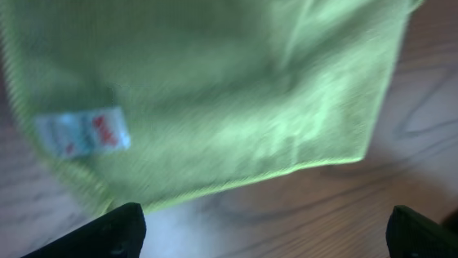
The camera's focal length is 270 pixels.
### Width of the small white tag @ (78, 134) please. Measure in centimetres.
Around 2.2 centimetres, I'd say.

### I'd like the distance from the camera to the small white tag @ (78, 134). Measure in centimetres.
It's about 13.5 centimetres away.

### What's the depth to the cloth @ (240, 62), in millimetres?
Roughly 169 millimetres from the viewpoint.

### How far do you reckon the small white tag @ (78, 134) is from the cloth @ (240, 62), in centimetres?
Estimated: 9.8 centimetres.

